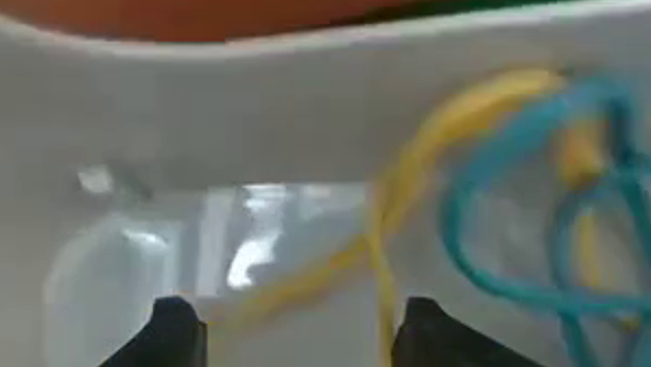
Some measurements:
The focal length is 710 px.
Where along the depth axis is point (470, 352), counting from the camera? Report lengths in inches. About 3.4 in
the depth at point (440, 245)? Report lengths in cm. About 11.9 cm
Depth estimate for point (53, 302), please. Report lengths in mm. About 117 mm
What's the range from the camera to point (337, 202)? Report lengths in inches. About 4.7 in
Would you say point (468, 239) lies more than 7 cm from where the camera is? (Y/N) Y
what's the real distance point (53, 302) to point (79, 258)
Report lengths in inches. About 0.4 in
